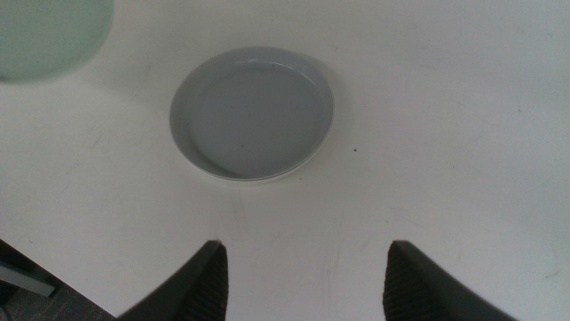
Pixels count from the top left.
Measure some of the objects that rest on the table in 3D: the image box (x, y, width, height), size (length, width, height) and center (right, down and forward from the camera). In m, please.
1. gray round tray: [170, 47, 164, 134], [0.178, 0.175, 0.021], [-0.036, -0.058, 0.463] m

